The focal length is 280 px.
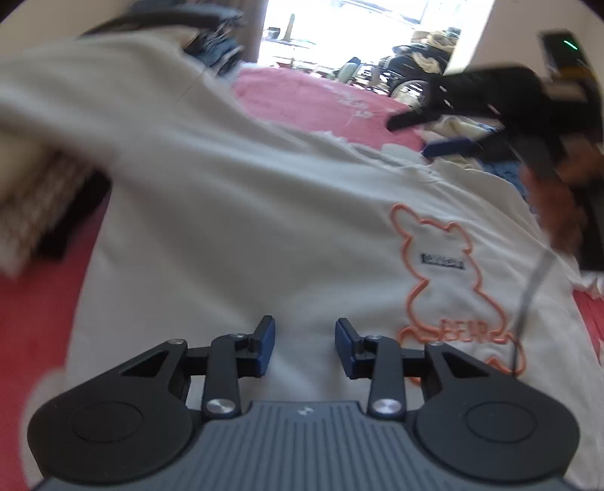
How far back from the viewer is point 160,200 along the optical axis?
0.165 meters

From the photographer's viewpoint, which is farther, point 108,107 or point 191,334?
point 108,107

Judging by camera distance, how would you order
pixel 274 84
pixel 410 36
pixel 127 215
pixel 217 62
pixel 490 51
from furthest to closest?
pixel 410 36 → pixel 490 51 → pixel 274 84 → pixel 217 62 → pixel 127 215

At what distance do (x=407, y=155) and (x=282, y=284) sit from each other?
1.132ft

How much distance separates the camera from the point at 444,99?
0.193 meters

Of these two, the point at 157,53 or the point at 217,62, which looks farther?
the point at 217,62

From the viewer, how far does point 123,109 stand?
16.7cm

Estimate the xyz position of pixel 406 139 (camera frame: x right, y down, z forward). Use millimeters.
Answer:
(193, -224, 467)

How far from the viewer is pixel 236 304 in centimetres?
14.8

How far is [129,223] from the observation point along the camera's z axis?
0.151m

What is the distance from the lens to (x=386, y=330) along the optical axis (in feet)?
0.516

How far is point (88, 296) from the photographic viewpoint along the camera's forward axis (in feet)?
0.389

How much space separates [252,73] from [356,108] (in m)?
0.258

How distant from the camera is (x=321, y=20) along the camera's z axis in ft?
6.574

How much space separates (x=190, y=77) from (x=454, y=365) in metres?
0.292

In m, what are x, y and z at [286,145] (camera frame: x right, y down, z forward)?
(-0.015, -0.107, 0.251)

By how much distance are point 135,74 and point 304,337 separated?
0.247 meters

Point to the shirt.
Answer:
(264, 234)
